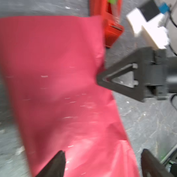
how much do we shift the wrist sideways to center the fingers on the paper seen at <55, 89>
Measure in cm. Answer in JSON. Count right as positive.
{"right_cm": -5.8}

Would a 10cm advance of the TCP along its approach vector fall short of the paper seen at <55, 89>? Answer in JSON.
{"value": false}

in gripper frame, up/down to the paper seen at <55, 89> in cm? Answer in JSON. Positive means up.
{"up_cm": 3.0}

